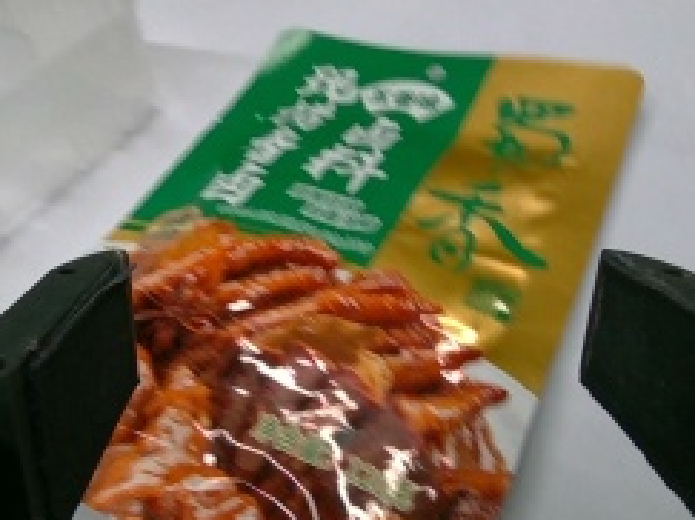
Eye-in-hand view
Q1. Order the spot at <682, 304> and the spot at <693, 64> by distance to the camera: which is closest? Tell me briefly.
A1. The nearer one is the spot at <682, 304>.

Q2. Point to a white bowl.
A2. I can't spot any white bowl.

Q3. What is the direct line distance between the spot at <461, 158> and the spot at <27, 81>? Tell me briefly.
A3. Just about 0.167 metres.

